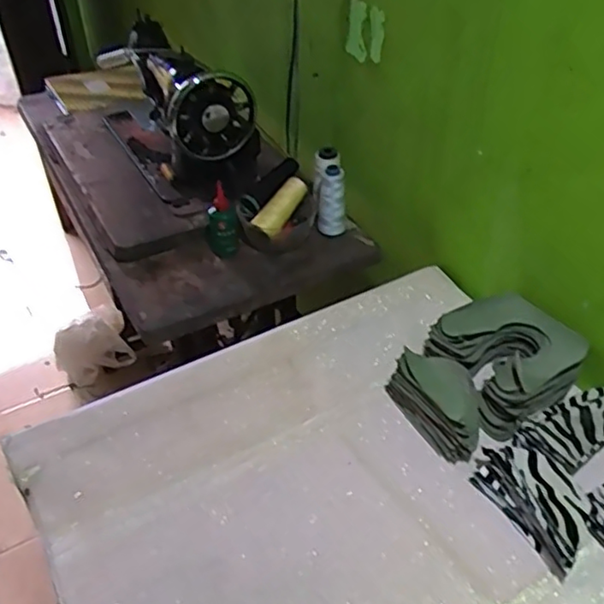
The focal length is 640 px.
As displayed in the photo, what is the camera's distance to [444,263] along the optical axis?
0.951 m

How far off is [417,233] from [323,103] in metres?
0.316

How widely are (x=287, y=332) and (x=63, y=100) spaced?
0.896m

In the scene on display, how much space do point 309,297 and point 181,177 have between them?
0.309 meters

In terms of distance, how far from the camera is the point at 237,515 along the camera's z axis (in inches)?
26.33

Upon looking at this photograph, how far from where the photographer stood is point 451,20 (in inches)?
31.98

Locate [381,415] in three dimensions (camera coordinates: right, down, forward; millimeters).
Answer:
(95, 134, 757)

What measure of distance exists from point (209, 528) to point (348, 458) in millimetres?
167

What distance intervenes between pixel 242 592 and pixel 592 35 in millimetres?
645

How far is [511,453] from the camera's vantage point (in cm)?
63.7

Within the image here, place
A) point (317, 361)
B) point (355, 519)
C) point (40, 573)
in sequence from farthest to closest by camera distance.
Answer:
point (40, 573), point (317, 361), point (355, 519)

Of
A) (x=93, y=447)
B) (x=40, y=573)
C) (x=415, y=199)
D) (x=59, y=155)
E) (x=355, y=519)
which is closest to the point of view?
(x=355, y=519)

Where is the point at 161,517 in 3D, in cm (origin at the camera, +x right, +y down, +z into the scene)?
(-14.5, 22.2, 66.9)

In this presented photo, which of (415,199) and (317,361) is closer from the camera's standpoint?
(317,361)

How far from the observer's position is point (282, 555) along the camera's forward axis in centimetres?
62.9

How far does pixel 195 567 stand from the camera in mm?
627

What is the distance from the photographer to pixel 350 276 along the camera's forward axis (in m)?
1.014

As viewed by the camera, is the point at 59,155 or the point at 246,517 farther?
the point at 59,155

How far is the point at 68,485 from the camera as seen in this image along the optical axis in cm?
70.0

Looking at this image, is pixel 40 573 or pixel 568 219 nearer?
pixel 568 219

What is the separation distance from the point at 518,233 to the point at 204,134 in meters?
0.525

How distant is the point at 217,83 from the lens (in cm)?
99.4

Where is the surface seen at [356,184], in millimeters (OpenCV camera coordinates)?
(96, -208, 1120)
